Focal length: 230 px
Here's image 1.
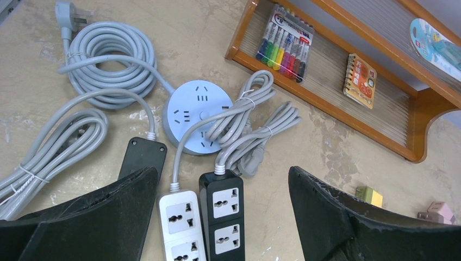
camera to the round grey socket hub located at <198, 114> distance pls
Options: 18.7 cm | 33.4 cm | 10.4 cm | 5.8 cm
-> 33.4 cm
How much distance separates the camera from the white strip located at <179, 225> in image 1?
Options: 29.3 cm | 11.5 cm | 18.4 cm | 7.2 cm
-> 29.3 cm
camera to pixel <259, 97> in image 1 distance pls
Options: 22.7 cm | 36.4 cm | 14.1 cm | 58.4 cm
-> 36.4 cm
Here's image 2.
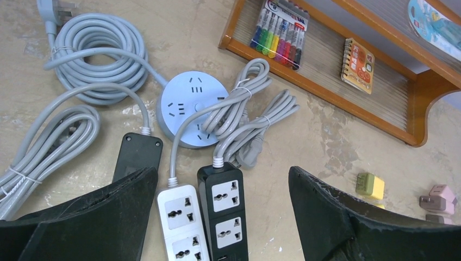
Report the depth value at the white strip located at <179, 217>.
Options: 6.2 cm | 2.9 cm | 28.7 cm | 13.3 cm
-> 28.7 cm
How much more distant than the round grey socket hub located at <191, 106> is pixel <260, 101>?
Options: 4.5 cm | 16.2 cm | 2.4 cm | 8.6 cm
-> 8.6 cm
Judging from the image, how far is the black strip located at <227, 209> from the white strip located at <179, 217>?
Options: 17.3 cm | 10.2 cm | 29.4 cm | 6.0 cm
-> 6.0 cm
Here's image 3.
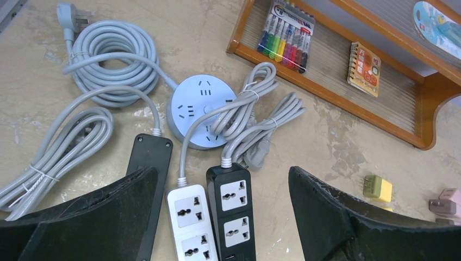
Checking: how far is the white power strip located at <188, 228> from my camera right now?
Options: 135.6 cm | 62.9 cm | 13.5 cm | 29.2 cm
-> 29.2 cm
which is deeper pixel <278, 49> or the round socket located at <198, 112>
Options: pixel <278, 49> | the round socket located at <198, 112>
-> pixel <278, 49>
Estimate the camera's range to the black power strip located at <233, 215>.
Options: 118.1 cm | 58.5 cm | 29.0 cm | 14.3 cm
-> 29.0 cm
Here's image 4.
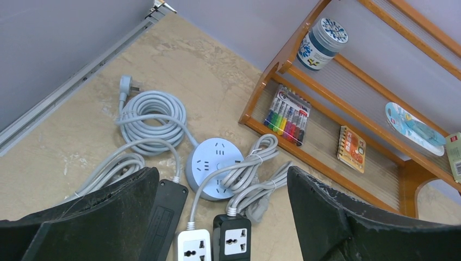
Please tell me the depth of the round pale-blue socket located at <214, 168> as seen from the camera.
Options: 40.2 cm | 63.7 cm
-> 40.2 cm
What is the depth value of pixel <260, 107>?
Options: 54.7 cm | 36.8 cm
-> 54.7 cm
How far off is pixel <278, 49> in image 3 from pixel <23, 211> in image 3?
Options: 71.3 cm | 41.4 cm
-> 41.4 cm
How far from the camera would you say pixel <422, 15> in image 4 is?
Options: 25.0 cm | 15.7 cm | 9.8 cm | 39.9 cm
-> 39.9 cm
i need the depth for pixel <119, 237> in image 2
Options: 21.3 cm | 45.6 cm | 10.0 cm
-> 10.0 cm
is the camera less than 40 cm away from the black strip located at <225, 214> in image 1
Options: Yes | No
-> Yes
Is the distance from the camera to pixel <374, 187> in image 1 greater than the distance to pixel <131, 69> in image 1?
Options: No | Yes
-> Yes
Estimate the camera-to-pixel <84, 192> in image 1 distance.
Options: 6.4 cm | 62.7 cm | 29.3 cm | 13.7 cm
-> 29.3 cm
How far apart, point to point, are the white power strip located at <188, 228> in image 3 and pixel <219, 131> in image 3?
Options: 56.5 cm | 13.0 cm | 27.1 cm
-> 13.0 cm
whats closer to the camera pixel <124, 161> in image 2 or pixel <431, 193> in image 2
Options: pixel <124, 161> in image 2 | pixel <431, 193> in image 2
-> pixel <124, 161> in image 2
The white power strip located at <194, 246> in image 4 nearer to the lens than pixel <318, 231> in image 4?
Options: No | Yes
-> No
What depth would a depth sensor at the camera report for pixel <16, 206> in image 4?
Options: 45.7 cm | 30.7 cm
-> 30.7 cm
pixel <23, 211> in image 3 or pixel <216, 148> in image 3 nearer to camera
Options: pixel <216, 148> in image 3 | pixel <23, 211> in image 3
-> pixel <23, 211> in image 3
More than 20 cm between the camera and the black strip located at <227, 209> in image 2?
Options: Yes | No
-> Yes
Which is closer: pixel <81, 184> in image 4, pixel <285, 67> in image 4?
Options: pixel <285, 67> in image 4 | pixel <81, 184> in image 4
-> pixel <81, 184> in image 4
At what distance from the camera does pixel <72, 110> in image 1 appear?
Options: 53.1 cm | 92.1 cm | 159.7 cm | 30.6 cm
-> 30.6 cm
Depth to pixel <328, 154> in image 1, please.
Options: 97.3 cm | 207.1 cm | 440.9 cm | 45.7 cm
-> 45.7 cm
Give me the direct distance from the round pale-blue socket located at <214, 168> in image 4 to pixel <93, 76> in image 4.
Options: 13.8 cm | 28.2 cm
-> 28.2 cm
